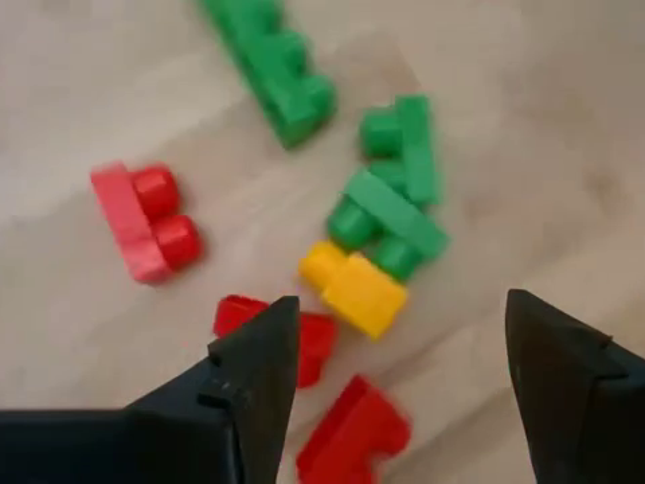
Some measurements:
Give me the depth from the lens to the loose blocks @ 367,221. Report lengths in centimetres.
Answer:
It's about 25.4 centimetres away.
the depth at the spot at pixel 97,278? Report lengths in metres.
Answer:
It's about 0.266 metres away.
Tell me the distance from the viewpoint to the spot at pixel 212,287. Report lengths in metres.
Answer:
About 0.270 metres.
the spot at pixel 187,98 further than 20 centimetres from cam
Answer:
Yes
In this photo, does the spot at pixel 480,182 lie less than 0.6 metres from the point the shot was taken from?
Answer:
Yes
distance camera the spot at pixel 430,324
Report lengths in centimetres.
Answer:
The spot at pixel 430,324 sits about 27.6 centimetres away.
